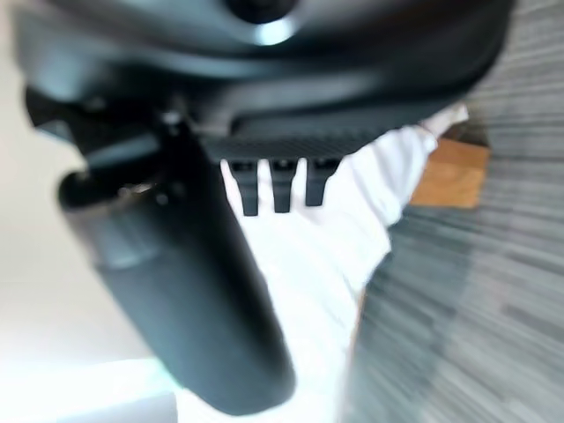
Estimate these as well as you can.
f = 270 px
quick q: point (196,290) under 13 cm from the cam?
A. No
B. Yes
B. Yes
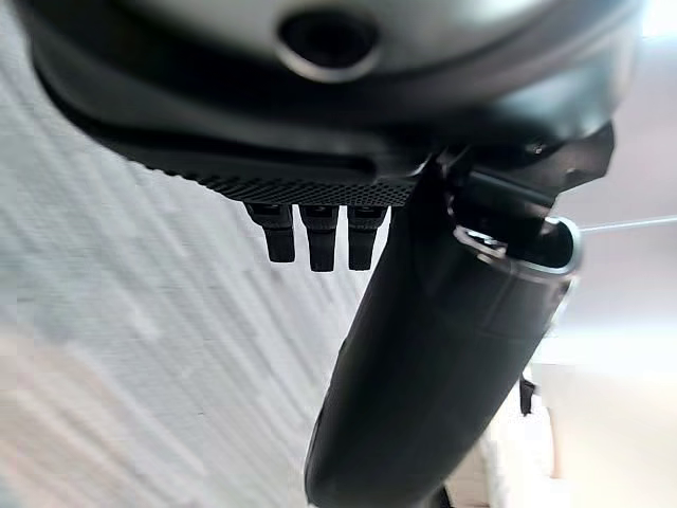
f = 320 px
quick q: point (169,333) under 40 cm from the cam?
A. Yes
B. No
B. No
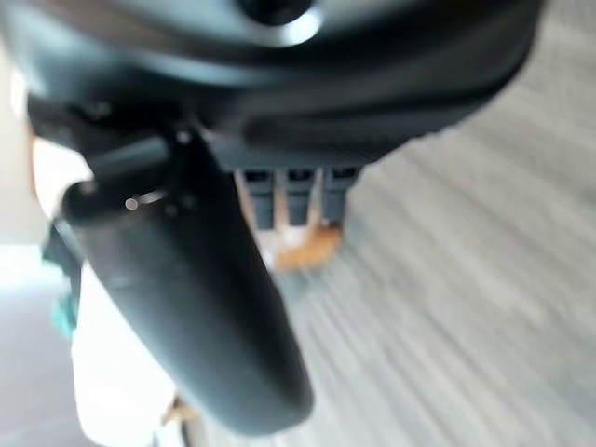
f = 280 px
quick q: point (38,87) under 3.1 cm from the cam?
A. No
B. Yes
A. No
